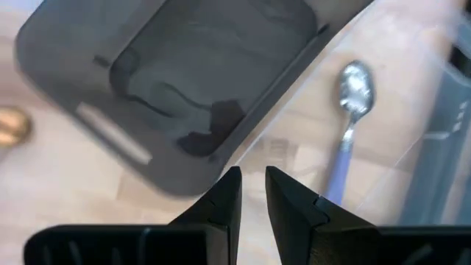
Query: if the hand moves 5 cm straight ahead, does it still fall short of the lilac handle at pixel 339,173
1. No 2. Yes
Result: 2. Yes
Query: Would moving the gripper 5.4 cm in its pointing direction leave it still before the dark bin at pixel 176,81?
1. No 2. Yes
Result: 2. Yes
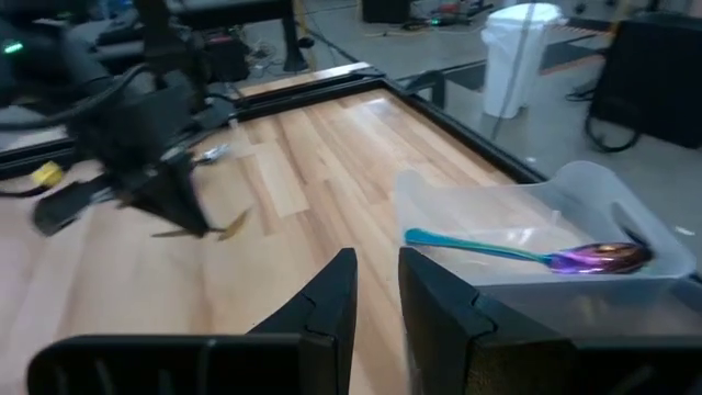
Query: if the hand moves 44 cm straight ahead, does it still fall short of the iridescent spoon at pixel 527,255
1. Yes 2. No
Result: 2. No
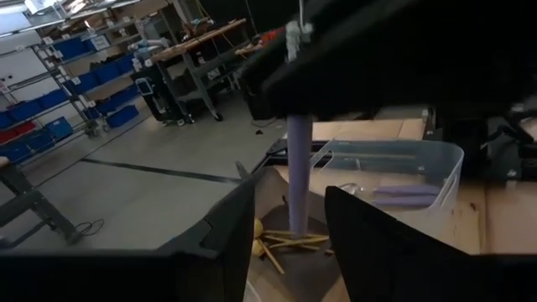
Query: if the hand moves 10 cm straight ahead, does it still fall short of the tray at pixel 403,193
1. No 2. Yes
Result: 2. Yes
